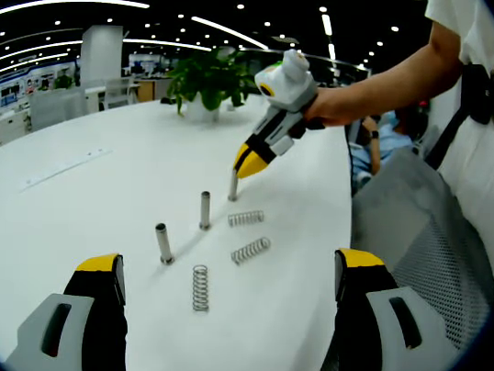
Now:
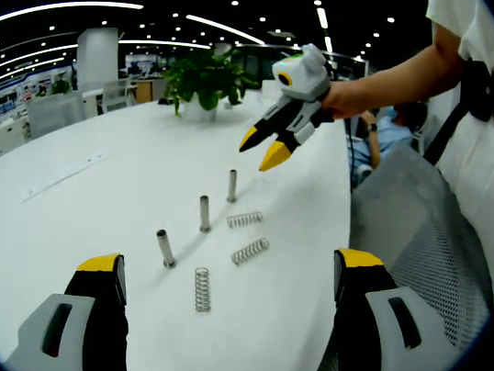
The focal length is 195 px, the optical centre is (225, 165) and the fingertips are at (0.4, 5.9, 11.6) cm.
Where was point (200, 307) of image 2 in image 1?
[197, 306]
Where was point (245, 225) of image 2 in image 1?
[246, 224]
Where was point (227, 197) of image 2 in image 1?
[228, 196]
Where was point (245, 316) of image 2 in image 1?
[245, 316]
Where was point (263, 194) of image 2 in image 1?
[265, 193]
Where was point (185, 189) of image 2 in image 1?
[185, 187]
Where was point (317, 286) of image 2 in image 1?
[317, 287]
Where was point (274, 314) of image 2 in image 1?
[274, 314]
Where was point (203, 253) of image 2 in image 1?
[202, 251]
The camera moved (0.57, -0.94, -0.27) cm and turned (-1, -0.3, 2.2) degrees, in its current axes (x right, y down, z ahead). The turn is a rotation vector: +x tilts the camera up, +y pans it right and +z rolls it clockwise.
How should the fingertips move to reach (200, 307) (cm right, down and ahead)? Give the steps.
Same point in image 1: (197, 306)
Lens distortion: too large to triangulate
Estimated depth ≈ 16.7 cm
Right of the camera ≈ -2.7 cm
Down from the camera ≈ 15.3 cm
From the fingertips = (right, down, depth) − fingertips = (-2.7, 15.3, 16.7) − (0.4, 5.9, 11.6) = (-3.1, 9.4, 5.1) cm
Would the fingertips close on that exact spot? no
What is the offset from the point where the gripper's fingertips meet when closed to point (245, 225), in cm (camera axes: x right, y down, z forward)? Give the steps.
Same point in image 1: (246, 224)
Lens distortion: small
Corrected for the turn = (246, 224) rotated by (1, 0.3, -2.2) degrees = (249, 219)
Shift in y = 219 − 225 = -6 px, too small to triangulate
Estimated depth ≈ 28.7 cm
Right of the camera ≈ 3.1 cm
Down from the camera ≈ 9.2 cm
From the fingertips = (right, down, depth) − fingertips = (3.1, 9.2, 28.7) − (0.4, 5.9, 11.6) = (2.7, 3.3, 17.1) cm
Would the fingertips close on that exact spot? no
